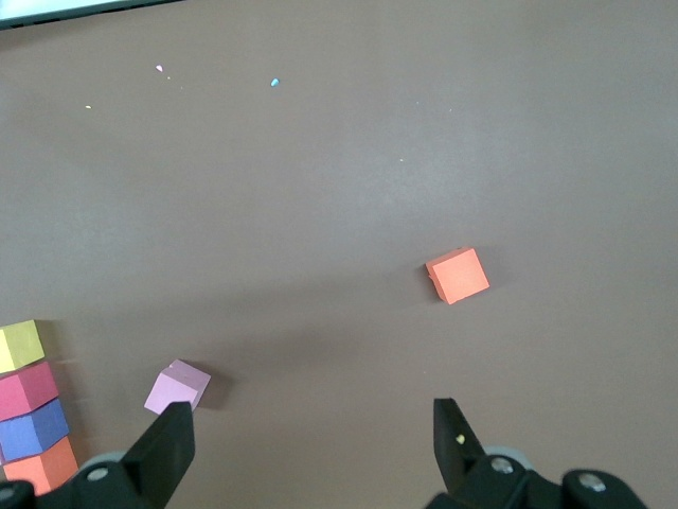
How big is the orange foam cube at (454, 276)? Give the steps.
Real size ≈ 6.6 cm
Opposite edges: (435, 285), (480, 265)
Size in pixels = sqrt((480 - 435)^2 + (285 - 265)^2) = 49 px
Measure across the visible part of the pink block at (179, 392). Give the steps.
Real size ≈ 6.7 cm
Opposite edges: (156, 380), (197, 401)
Size in pixels = sqrt((197 - 156)^2 + (401 - 380)^2) = 46 px
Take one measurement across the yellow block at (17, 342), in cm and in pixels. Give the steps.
Real size ≈ 6.4 cm
Opposite edges: (13, 324), (22, 365)
Size in pixels = sqrt((22 - 13)^2 + (365 - 324)^2) = 42 px
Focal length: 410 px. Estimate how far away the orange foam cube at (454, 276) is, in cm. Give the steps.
Depth = focal length * real size / size in pixels = 410 * 6.6 / 49 = 55.2 cm
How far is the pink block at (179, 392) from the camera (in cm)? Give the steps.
Depth = focal length * real size / size in pixels = 410 * 6.7 / 46 = 59.7 cm
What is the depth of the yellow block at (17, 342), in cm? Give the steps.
Depth = focal length * real size / size in pixels = 410 * 6.4 / 42 = 62.5 cm
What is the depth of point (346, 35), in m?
0.600
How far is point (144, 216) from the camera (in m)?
0.633
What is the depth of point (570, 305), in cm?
62.0
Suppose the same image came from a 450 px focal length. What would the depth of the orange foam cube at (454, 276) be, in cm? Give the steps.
Depth = focal length * real size / size in pixels = 450 * 6.6 / 49 = 60.6 cm
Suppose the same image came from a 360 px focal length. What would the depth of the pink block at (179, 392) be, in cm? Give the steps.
Depth = focal length * real size / size in pixels = 360 * 6.7 / 46 = 52.4 cm
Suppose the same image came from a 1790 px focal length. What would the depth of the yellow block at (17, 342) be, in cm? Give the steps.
Depth = focal length * real size / size in pixels = 1790 * 6.4 / 42 = 272.8 cm
